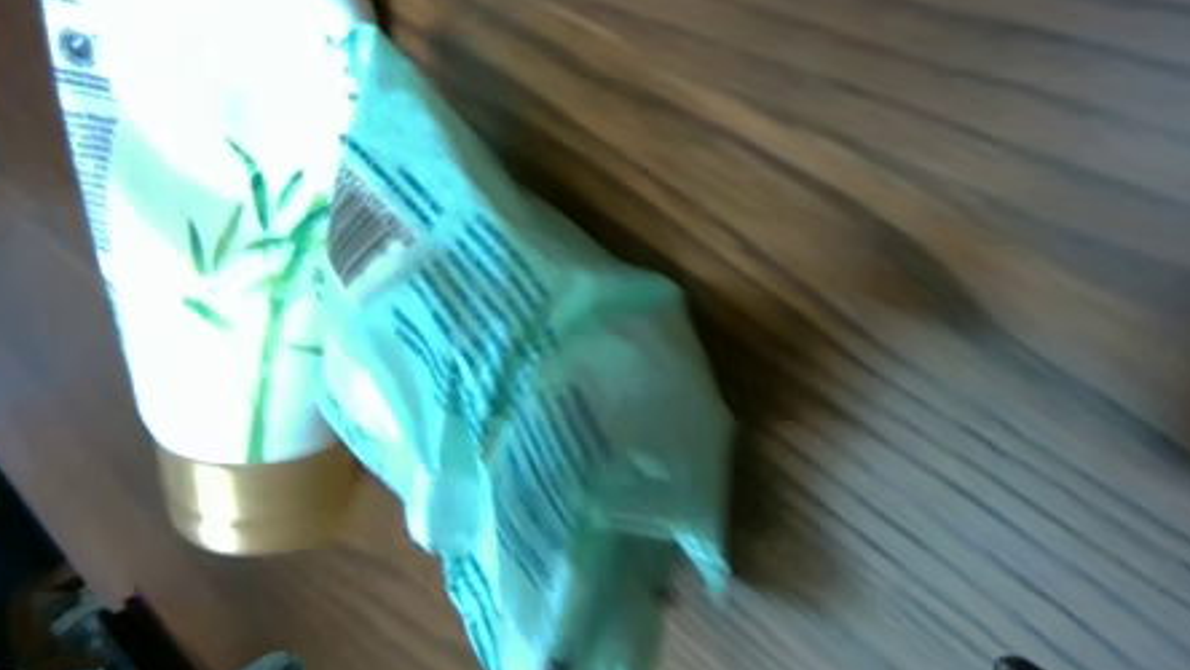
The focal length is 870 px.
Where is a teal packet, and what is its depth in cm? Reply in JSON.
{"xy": [521, 400], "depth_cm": 11.8}
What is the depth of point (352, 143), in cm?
14.0
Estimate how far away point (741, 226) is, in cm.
13.6
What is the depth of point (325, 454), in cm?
20.7
